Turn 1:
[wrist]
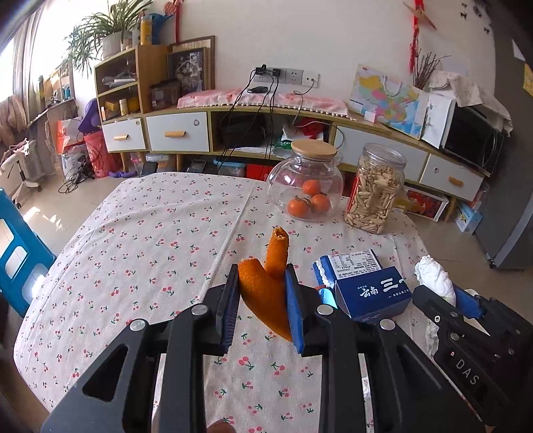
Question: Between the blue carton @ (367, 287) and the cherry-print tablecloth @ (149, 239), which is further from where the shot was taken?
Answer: cherry-print tablecloth

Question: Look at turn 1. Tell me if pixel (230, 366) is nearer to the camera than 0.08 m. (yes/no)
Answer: No

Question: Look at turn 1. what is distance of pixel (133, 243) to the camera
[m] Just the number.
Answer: 0.308

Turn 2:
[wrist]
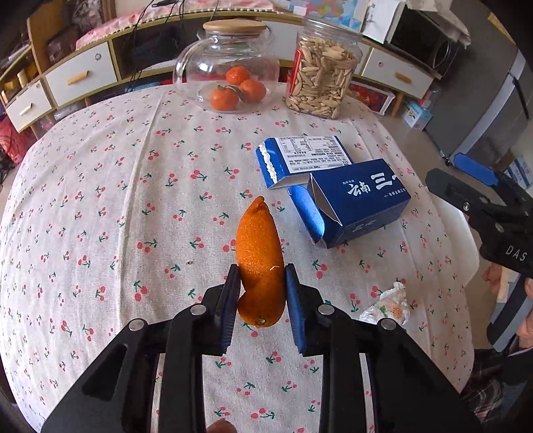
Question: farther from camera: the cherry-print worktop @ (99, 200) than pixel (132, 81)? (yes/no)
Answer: No

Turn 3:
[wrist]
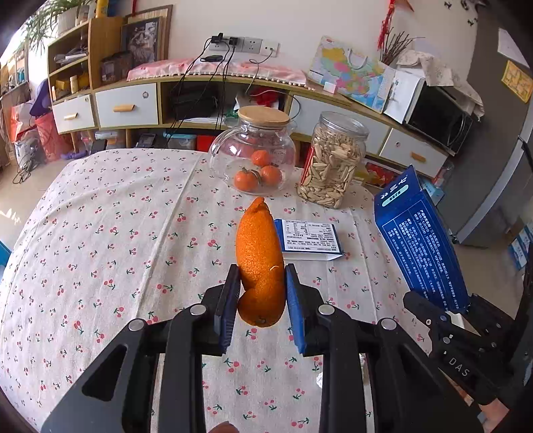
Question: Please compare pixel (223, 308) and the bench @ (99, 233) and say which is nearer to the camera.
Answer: pixel (223, 308)

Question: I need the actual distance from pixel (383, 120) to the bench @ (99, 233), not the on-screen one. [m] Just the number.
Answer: 1.044

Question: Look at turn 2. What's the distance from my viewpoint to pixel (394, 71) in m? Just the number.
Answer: 0.658

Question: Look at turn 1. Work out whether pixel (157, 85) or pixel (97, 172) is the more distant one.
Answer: pixel (97, 172)

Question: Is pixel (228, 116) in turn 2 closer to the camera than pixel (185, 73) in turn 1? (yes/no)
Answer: Yes

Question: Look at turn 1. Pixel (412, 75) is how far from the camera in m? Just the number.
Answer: 0.678

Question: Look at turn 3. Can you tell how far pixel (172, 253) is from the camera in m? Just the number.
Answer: 0.243

